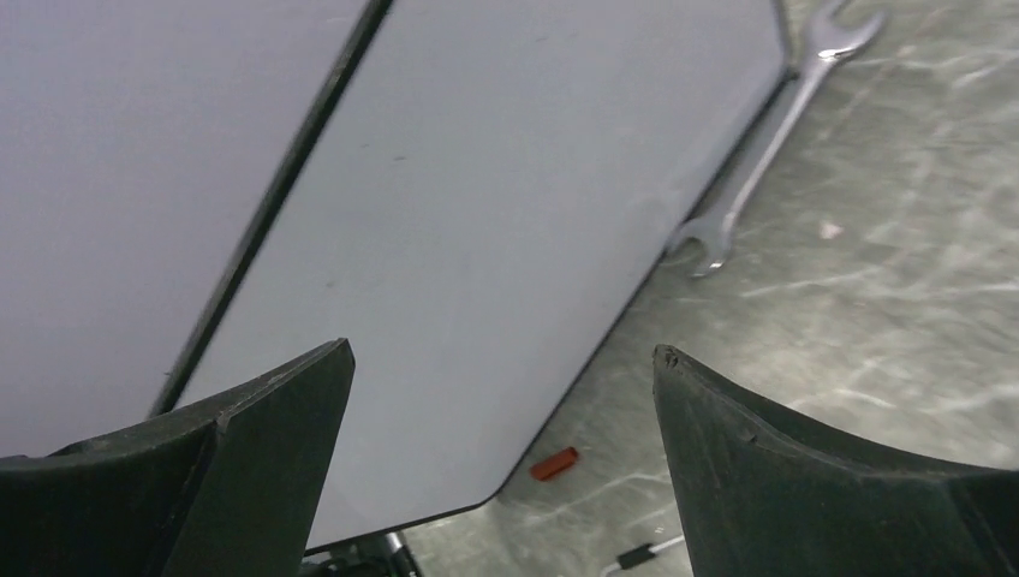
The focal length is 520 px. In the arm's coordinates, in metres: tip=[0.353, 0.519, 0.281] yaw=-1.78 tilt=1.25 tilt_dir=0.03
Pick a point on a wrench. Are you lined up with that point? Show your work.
Wrench: at (833, 42)
Spot straight below the gripper: (741, 408)
Offset right in the image ≈ 0.095 m
Offset up in the image ≈ 0.247 m
Image right, in the arm's axes = (cos(yaw), sin(yaw)) = (cos(-1.78), sin(-1.78)) = (-0.208, -0.978)
Image up, in the arm's axes = (-sin(yaw), cos(yaw)) = (0.978, -0.208)
Move = offset right × image right + offset up × image up = 0.095 × (-0.208, -0.978) + 0.247 × (0.978, -0.208) = (0.222, -0.144) m
New position = tip + move = (0.353, 0.519) + (0.222, -0.144) = (0.575, 0.375) m
Distance to move = √(0.222² + (-0.144)²) = 0.265 m
Lined up (within 0.02 m)? 0.265 ≥ 0.02, so no
